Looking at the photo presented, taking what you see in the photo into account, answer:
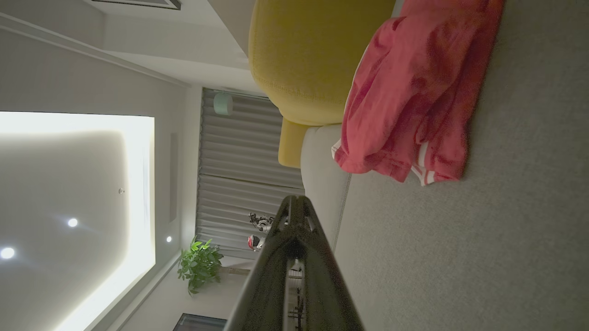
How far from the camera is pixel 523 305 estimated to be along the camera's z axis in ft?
0.424

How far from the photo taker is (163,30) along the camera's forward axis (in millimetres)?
1748

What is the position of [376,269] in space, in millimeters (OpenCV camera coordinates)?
(105, 112, 295)

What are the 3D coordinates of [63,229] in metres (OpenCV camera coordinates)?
(-2.058, 0.405, 1.929)

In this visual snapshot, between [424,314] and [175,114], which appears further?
[175,114]

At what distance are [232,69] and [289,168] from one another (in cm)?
222.2

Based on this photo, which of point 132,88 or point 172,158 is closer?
point 132,88

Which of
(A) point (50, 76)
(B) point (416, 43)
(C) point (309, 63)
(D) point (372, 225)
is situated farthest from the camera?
(A) point (50, 76)

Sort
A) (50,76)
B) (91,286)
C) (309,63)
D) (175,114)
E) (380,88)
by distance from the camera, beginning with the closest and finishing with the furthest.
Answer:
1. (380,88)
2. (309,63)
3. (50,76)
4. (91,286)
5. (175,114)

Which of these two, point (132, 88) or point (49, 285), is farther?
point (132, 88)

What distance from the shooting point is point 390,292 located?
25.4 cm

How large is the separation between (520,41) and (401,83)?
0.263ft

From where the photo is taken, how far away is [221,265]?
3.760 m

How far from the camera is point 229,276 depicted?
370.5 cm

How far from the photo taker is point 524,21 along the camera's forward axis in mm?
144

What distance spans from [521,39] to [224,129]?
400.1 centimetres

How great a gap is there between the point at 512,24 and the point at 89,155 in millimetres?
2862

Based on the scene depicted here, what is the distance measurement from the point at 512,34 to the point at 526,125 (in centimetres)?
7.0

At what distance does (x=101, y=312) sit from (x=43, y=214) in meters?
1.483

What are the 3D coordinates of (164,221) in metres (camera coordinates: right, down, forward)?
(-2.146, 0.624, 3.681)

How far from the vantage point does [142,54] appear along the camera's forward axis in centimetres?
181.3

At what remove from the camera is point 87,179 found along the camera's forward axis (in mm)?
2111

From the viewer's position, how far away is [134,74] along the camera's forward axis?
2.495 m
